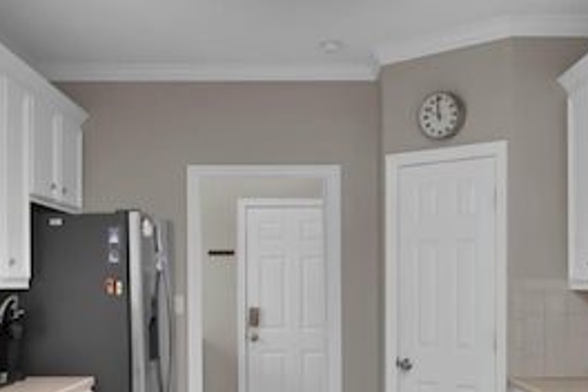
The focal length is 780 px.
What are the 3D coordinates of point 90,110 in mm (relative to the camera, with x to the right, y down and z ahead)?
(-1253, -510, 4885)

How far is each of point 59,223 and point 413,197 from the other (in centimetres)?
190

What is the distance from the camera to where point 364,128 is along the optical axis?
16.0ft

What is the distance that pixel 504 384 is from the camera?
3.86 meters

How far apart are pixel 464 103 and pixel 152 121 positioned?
189 centimetres

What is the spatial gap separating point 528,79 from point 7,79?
8.34ft

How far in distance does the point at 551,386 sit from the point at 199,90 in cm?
272

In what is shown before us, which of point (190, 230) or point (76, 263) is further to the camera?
point (190, 230)

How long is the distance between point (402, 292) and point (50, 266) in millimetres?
1896

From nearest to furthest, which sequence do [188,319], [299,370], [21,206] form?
[21,206] < [188,319] < [299,370]

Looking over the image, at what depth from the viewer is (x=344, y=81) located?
16.1ft

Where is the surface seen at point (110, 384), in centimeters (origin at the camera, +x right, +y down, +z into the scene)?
(-94, 97, 389)

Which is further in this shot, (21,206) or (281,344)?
(281,344)

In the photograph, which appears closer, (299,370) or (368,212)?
(368,212)

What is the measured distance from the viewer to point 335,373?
4.64 metres

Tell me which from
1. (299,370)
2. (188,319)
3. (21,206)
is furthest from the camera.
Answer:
(299,370)

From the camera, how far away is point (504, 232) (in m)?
3.97

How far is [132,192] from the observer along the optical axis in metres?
4.81

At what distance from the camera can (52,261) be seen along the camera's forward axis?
3985 millimetres

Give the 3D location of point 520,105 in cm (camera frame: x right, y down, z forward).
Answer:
(116, -45, 406)

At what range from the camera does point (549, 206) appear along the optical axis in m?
4.00

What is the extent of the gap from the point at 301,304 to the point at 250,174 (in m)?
2.04

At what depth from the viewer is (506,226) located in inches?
156
